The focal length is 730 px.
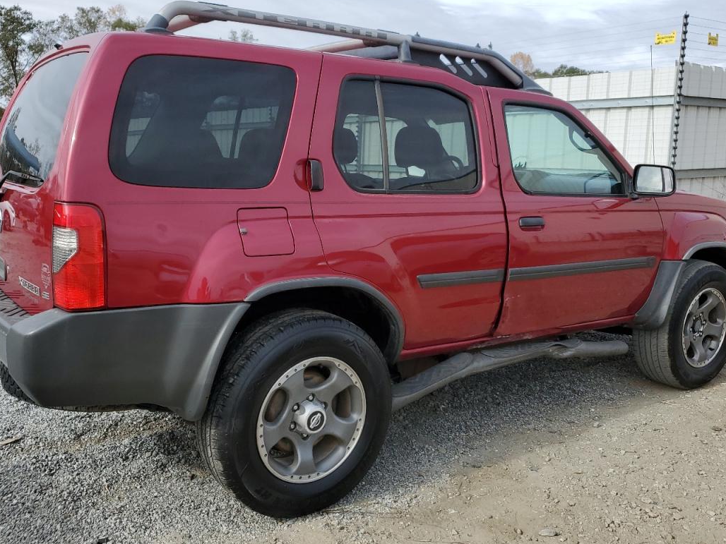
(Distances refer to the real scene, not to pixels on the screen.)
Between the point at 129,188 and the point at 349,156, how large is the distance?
3.19ft

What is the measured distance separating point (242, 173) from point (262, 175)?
0.27 ft

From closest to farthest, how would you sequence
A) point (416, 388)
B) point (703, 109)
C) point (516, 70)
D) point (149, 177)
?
point (149, 177)
point (416, 388)
point (516, 70)
point (703, 109)

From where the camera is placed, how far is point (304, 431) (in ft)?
9.87

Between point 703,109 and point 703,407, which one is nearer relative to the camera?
point 703,407

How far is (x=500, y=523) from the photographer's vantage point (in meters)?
2.99

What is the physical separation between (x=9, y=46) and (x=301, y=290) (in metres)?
42.3

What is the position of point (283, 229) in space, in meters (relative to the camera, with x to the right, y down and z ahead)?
(-0.31, -0.17, 2.86)

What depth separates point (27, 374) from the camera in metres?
2.54

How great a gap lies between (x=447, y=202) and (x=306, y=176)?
756 millimetres

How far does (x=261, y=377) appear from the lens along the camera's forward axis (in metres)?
2.80

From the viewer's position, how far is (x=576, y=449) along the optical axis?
12.1ft

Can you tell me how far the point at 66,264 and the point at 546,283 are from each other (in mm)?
2365

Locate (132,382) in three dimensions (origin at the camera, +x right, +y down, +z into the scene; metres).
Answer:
(-0.85, 0.41, 2.69)

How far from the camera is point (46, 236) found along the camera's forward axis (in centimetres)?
262

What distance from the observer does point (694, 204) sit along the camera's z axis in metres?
4.57

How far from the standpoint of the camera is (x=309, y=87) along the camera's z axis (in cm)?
305

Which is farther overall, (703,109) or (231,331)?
(703,109)

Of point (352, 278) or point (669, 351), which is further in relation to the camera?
point (669, 351)

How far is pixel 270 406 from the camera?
9.74 ft

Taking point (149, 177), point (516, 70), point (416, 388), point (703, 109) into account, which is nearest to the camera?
point (149, 177)

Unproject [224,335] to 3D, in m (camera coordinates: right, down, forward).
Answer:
(-0.52, 0.24, 2.74)

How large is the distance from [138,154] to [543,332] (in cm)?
235
